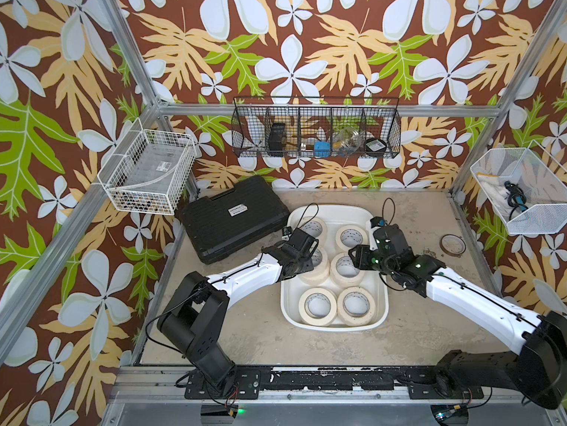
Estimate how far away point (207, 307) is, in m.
0.455
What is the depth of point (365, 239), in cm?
98.1
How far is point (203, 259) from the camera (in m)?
0.952
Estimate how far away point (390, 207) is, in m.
1.189
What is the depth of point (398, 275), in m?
0.610
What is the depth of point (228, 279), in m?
0.513
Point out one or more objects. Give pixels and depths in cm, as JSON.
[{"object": "black plastic tool case", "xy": [224, 222], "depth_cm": 104.1}, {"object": "blue box in basket", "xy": [322, 148], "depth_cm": 96.9}]
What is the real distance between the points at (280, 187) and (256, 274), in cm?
76.0
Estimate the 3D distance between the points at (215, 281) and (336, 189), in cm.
88.0
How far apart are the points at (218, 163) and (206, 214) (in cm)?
24.7
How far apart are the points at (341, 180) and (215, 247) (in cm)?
61.6
